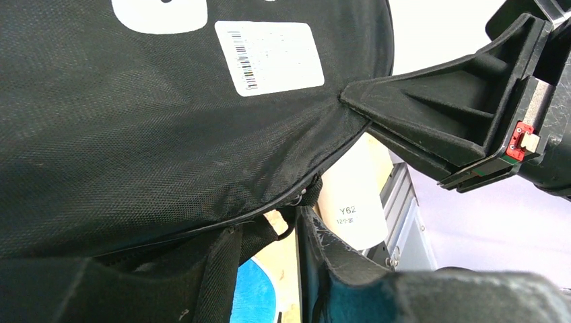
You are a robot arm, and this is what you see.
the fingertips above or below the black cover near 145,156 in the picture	below
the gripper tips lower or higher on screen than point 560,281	higher
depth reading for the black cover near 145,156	9.8 cm
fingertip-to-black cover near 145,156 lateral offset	4.2 cm left
